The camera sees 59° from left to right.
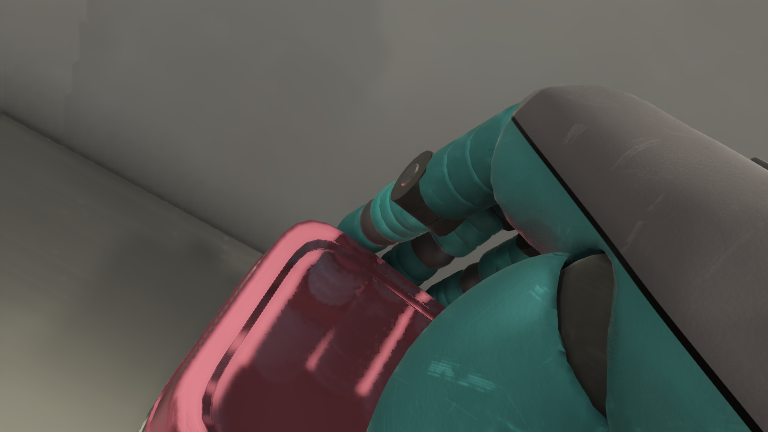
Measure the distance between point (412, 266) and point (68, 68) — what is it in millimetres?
244

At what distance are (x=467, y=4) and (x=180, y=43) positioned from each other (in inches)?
5.45

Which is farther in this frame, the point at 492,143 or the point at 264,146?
the point at 264,146

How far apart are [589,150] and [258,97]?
256 millimetres

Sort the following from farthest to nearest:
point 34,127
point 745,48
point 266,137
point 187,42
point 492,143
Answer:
point 34,127
point 266,137
point 187,42
point 745,48
point 492,143

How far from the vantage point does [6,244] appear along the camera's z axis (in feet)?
1.04

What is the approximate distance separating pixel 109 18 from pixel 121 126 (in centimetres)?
6.0

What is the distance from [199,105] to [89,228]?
3.32 inches

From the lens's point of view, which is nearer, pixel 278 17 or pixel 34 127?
pixel 278 17

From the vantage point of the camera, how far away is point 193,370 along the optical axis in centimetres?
14.8

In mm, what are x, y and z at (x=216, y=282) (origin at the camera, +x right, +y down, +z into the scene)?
(-89, 35, 360)

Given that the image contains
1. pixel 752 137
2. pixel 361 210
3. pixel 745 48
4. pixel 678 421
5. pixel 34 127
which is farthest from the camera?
pixel 34 127

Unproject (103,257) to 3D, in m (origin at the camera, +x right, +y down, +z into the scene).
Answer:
(-0.140, 0.021, 0.338)

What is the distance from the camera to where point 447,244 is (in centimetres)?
18.9

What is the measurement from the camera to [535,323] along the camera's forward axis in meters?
0.08

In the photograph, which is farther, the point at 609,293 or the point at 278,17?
the point at 278,17

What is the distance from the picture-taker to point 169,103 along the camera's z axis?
0.35 meters

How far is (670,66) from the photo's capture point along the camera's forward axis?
0.28m

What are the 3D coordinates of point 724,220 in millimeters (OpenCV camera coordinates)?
(36, 0, 71)

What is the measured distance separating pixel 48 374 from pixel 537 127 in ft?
0.83

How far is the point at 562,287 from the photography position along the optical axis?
85mm

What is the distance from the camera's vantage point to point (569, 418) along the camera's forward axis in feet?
0.26

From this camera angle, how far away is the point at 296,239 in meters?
0.18
